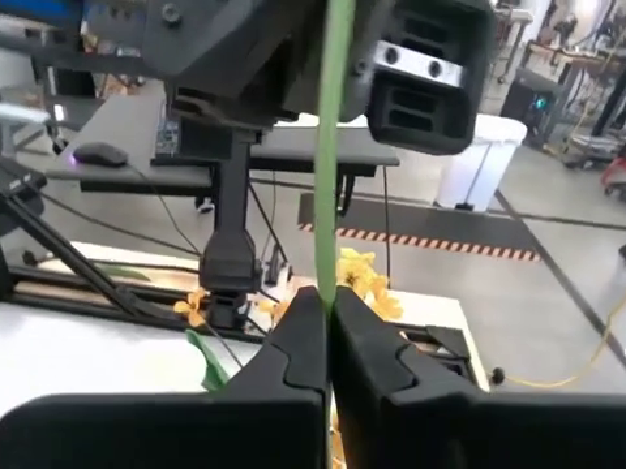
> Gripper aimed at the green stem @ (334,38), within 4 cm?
nope
